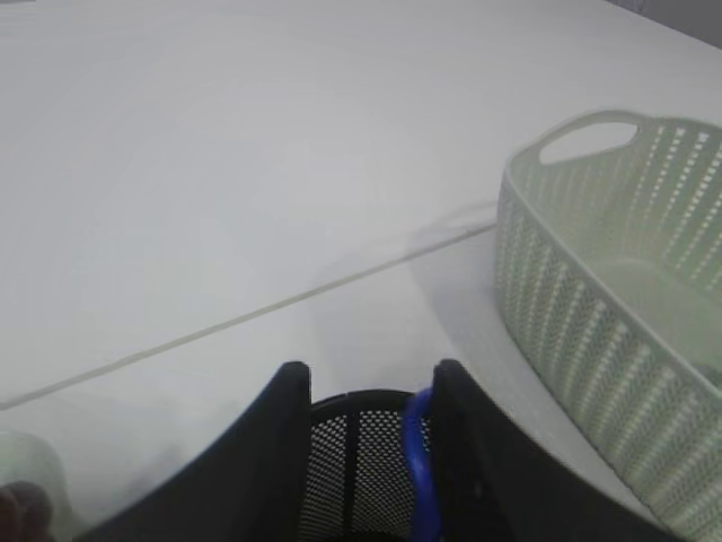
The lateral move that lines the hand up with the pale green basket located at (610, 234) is 6 in to the right.
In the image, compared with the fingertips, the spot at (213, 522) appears lower.
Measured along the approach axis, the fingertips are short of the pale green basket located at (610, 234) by 9 in.
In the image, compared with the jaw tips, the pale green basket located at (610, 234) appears higher.
